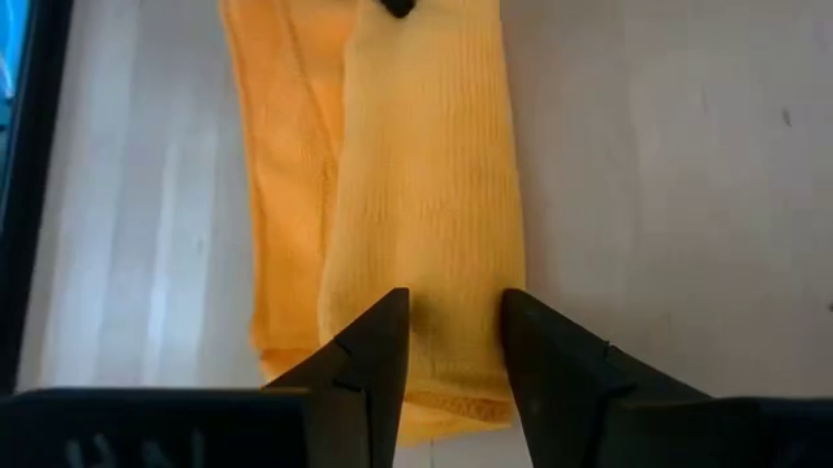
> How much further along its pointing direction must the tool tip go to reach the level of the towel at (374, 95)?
Looks like 2 in.
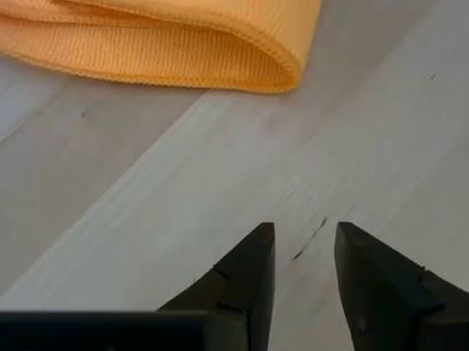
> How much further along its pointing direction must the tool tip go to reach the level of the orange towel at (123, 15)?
Looks like 2 in.
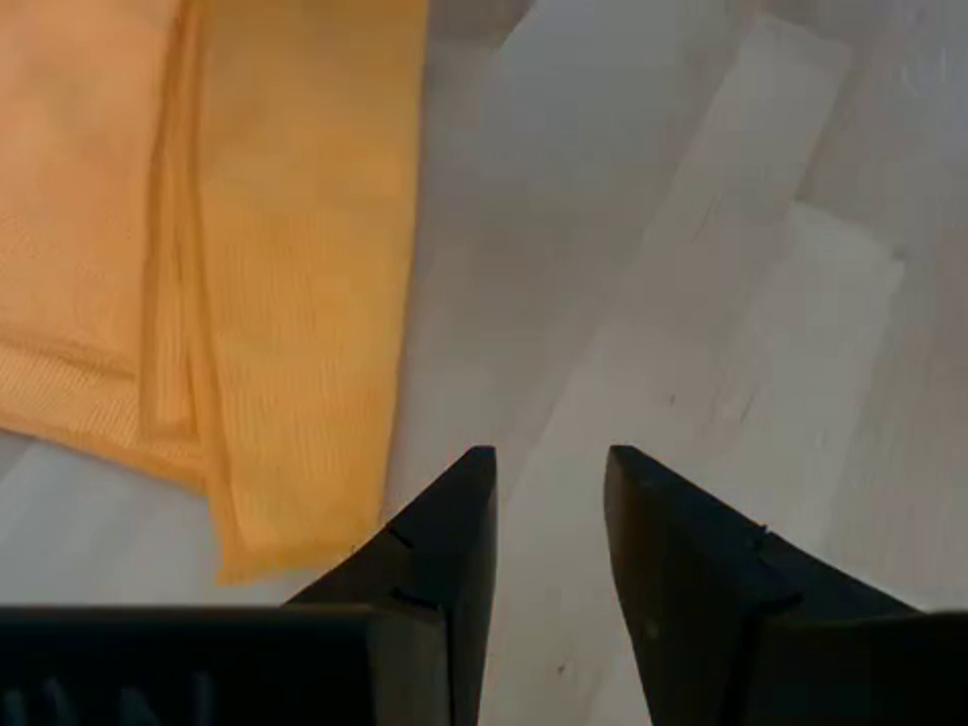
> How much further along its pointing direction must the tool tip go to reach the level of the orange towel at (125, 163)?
Looks like 6 in.
